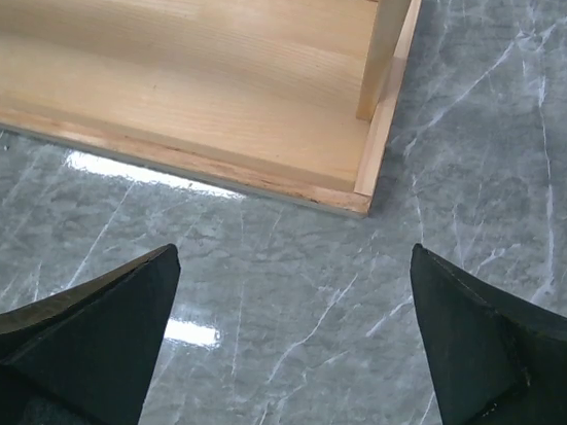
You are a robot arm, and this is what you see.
Query: Depth of the point at x=428, y=205 from the viewer? Tell me briefly.
Result: Measured from the camera, the point at x=428, y=205 is 383 mm away.
Query: Estimate, in the real 3D scene, the distance from the point at x=428, y=205 to the point at x=362, y=383. Tell me briefly.
Result: The distance of the point at x=428, y=205 from the point at x=362, y=383 is about 179 mm.
Query: Distance of the point at x=362, y=383 from the lens? Tell me briefly.
Result: The z-distance from the camera to the point at x=362, y=383 is 374 mm.
